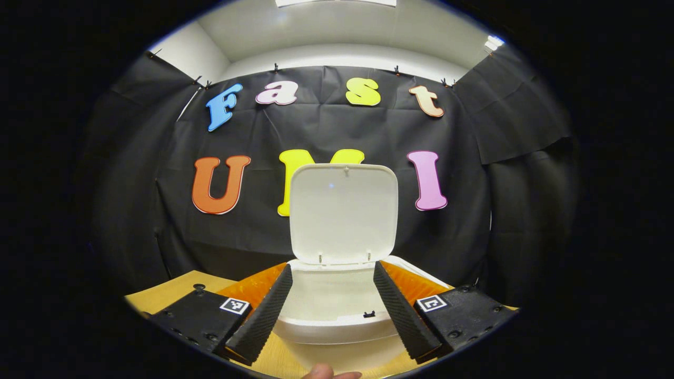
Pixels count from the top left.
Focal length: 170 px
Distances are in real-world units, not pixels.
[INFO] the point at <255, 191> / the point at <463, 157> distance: 96.1 cm.
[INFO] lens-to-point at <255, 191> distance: 63.3 cm.
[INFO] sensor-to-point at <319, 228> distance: 27.9 cm.
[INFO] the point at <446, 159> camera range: 65.2 cm.
